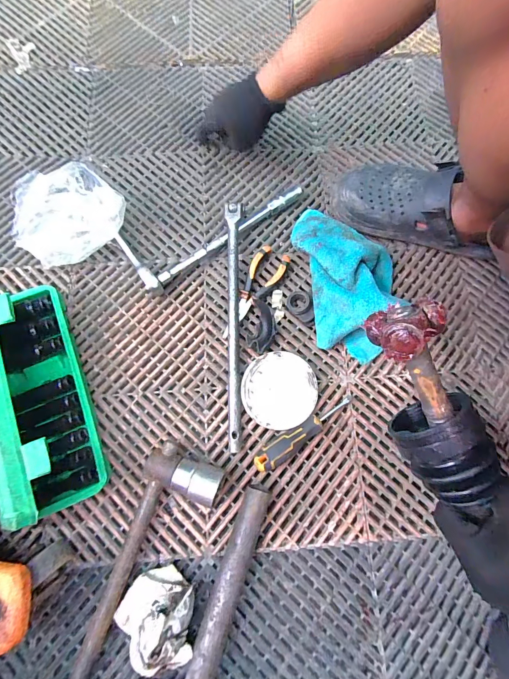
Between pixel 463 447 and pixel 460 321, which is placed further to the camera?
pixel 460 321

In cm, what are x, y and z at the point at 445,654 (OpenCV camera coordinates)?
(22.3, 36.1, 38.0)

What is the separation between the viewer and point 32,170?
0.533 metres

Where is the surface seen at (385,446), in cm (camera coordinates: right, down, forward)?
(17.9, 14.3, 42.8)

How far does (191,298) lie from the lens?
0.484m

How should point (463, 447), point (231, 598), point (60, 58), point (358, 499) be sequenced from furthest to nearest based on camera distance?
point (60, 58)
point (358, 499)
point (231, 598)
point (463, 447)

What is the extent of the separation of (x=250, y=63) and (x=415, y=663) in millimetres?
936

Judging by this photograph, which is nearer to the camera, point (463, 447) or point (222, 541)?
point (463, 447)

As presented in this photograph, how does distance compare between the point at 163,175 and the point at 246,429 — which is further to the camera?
the point at 163,175

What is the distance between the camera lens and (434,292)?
46.3 cm

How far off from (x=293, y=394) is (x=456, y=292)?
299 millimetres

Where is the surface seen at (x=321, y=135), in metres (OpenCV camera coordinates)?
(0.124, -0.371, 0.537)

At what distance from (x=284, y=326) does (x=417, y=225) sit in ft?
0.794

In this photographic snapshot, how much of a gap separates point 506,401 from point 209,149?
608mm

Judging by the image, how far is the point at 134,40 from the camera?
1.926 feet

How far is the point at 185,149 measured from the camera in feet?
1.739

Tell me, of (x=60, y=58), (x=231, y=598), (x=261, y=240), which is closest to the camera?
(x=231, y=598)

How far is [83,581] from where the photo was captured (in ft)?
1.389

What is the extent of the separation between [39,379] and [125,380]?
0.361 ft

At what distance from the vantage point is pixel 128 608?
16.12 inches

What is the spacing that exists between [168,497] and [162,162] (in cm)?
51.5

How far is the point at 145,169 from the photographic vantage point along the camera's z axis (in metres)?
0.528

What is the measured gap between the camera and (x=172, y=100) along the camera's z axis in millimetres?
551
